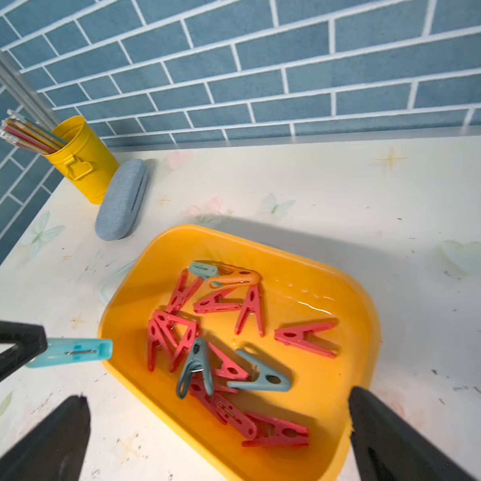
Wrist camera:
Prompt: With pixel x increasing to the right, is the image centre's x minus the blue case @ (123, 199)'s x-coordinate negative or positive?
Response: positive

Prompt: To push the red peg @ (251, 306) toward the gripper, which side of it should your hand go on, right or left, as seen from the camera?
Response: right

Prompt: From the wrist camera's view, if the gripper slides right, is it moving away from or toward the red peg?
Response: toward

